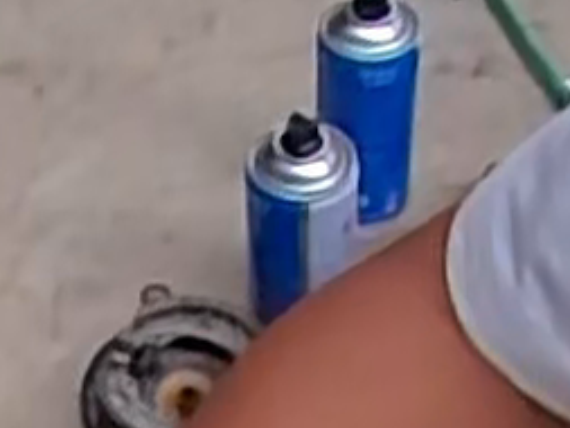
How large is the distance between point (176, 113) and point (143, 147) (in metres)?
0.041

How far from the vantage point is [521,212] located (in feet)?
1.328

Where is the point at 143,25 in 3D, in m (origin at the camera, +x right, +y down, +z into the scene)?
(-0.110, -0.146, 1.289)

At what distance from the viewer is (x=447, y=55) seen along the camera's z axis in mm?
1277

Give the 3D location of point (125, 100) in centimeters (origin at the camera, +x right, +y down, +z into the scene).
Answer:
(-12.1, -8.6, 126.0)

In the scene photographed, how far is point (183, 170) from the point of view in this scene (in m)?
1.185

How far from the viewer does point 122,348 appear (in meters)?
1.007

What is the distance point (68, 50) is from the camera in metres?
1.296

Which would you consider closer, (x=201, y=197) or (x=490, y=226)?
(x=490, y=226)

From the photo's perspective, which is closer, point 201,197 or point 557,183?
point 557,183

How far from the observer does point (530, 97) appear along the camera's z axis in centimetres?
125.7

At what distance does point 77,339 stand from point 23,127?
8.82 inches

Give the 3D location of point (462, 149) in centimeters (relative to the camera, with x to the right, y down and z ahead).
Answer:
(12.4, -4.5, 118.9)

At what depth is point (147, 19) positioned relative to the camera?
129.3 cm

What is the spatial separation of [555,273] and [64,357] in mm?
717

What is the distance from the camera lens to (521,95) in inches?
49.43

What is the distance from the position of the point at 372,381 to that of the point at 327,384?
0.011m

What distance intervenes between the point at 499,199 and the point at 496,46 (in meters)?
0.888

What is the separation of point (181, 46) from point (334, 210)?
36.1 cm

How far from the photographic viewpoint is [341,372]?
413 millimetres
